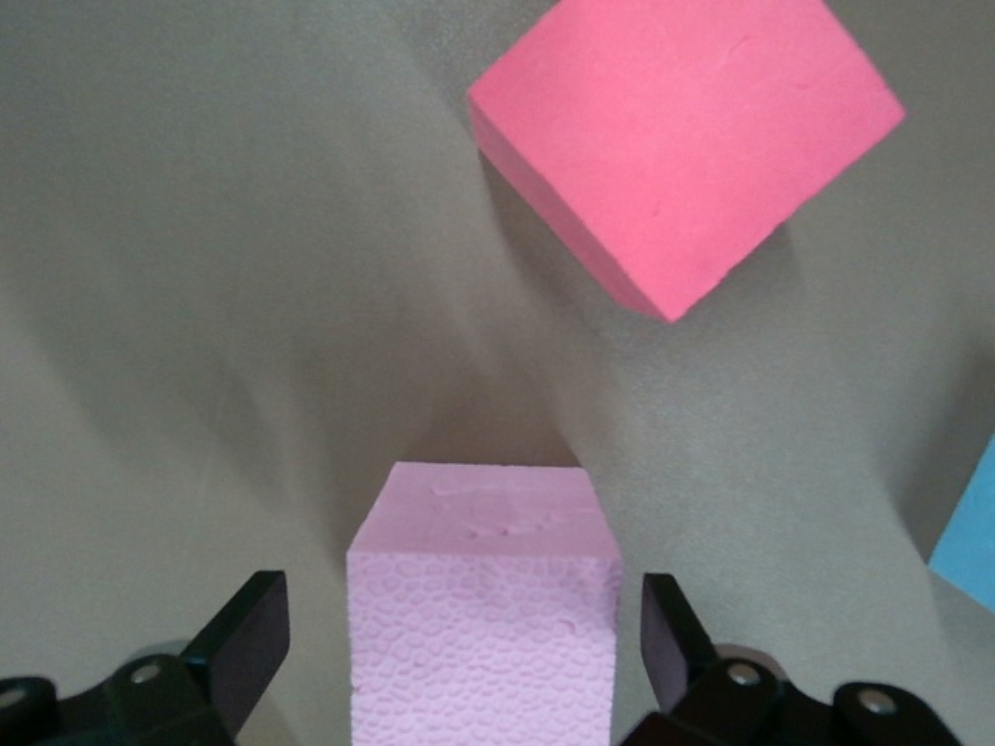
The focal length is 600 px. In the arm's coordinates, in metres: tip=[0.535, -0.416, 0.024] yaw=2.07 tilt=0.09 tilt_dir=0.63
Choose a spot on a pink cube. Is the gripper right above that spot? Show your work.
Pink cube: pixel (481, 599)
Spot straight below the gripper: (464, 607)
Offset right in the picture: about 0.006 m
Offset up in the picture: about 0.019 m
Picture right, in the arm's axes = (cos(yaw), sin(yaw)) = (cos(2.07), sin(2.07)) = (-0.479, 0.878)
Picture up, in the arm's axes = (-sin(yaw), cos(yaw)) = (-0.878, -0.479)
Move = offset right * picture right + offset up * picture up = 0.006 * (-0.479, 0.878) + 0.019 * (-0.878, -0.479) = (-0.020, -0.004) m
Target = tip + move = (0.535, -0.416) + (-0.020, -0.004) = (0.515, -0.420) m
Distance to move = sqrt((-0.020)^2 + (-0.004)^2) = 0.02040 m
Lined up (within 0.02 m)? 0.02040 >= 0.02, so no
